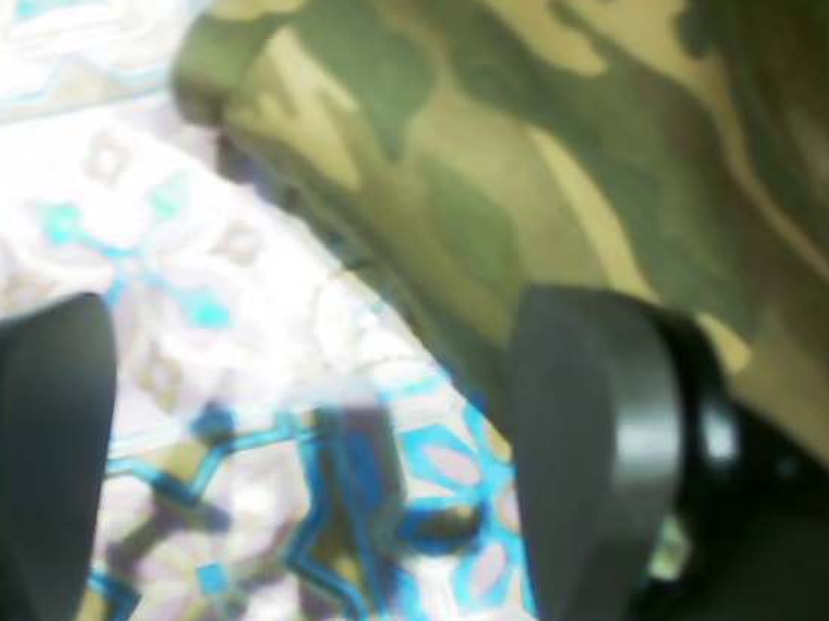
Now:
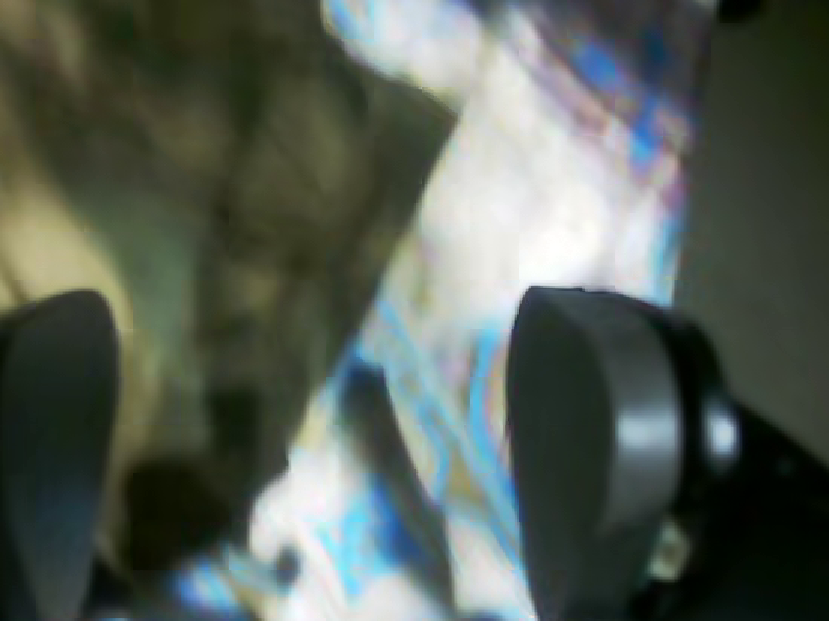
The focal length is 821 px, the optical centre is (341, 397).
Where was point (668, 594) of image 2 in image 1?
on the gripper
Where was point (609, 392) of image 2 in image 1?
on the gripper
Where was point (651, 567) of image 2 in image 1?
on the gripper
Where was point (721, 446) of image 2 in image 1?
on the gripper
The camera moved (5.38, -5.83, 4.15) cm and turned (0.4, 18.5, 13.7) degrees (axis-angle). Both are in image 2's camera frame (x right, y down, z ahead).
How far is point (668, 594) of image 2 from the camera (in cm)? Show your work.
Match in image 1: it moves with the camera, so can't triangulate
Depth by eye: about 8.2 cm
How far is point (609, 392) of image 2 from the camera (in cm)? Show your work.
Match in image 1: it moves with the camera, so can't triangulate
Depth by eye: about 7.7 cm
